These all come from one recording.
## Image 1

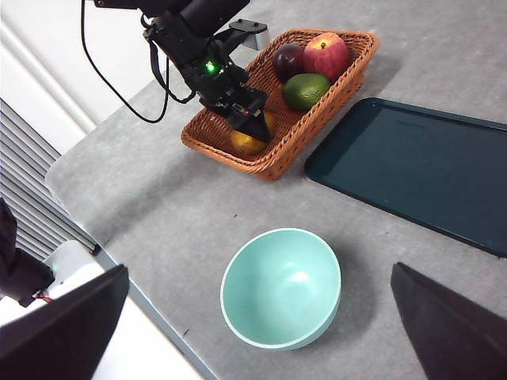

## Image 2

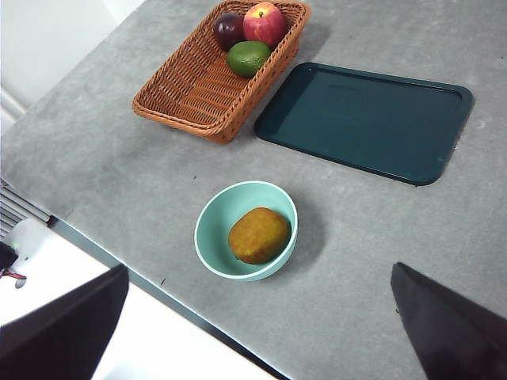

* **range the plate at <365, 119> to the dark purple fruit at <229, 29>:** 275 mm
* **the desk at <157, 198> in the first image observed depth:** 568 mm
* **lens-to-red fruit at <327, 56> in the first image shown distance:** 517 mm
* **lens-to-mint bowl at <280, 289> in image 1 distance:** 388 mm
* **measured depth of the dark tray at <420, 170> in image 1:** 421 mm
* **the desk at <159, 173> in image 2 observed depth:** 553 mm
